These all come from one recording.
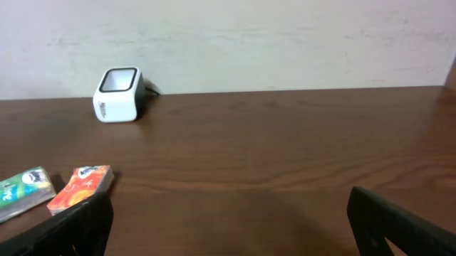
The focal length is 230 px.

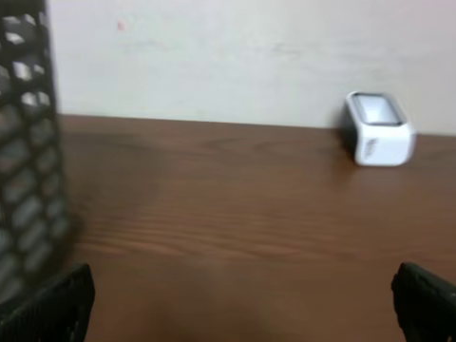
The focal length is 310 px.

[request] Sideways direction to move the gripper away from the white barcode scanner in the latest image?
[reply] left
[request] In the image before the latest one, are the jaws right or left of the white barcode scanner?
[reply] right
